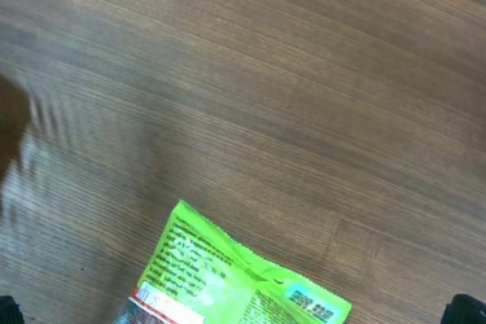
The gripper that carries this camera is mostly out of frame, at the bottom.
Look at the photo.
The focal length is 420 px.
Give the along-axis distance from the fingertip plane to the snack bag near column 227, row 319. Use centimetres. Digits only. 13.0
Which way is the snack bag near column 227, row 319 from the fingertips, left or right, and how far in centimetres? 0.4 left
